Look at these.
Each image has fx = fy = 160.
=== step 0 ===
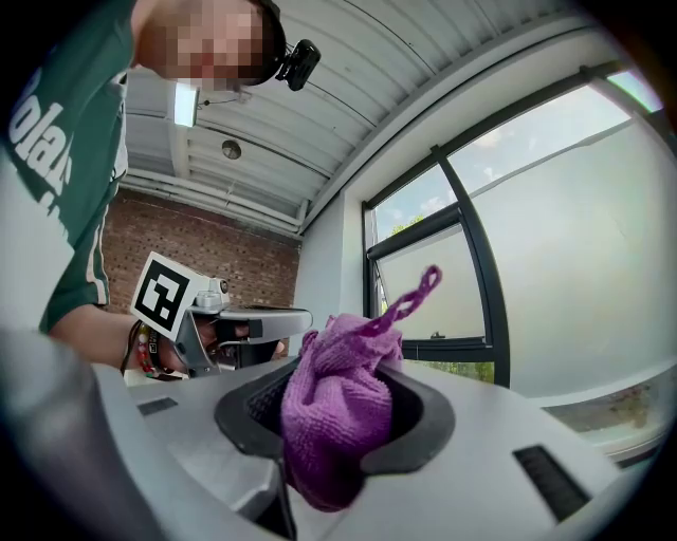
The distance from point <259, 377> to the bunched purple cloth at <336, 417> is 0.041 metres.
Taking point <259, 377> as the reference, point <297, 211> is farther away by 2.076 metres.
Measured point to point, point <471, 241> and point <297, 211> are 2.055 metres apart.
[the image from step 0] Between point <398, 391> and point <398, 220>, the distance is 1.518 metres.
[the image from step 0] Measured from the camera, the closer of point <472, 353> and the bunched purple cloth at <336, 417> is the bunched purple cloth at <336, 417>.
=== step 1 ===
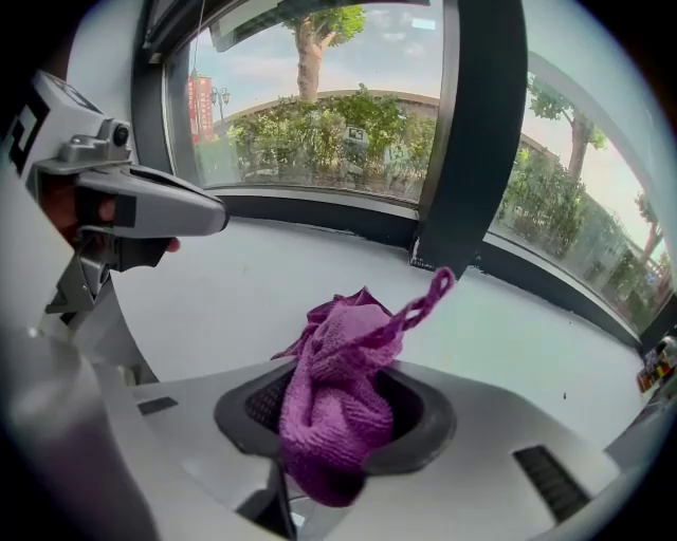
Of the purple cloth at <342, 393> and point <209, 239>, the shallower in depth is the purple cloth at <342, 393>.
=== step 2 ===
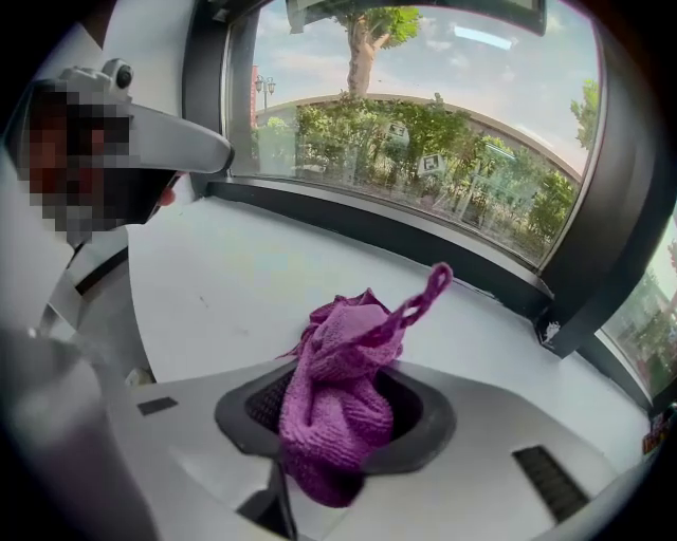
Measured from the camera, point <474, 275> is 0.178 metres away.
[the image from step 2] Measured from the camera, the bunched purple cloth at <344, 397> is 0.071 metres away.
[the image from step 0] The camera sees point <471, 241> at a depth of 0.734 metres.
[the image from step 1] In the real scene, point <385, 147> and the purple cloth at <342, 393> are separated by 0.339 metres, point to point.
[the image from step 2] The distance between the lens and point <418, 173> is 0.226 metres.
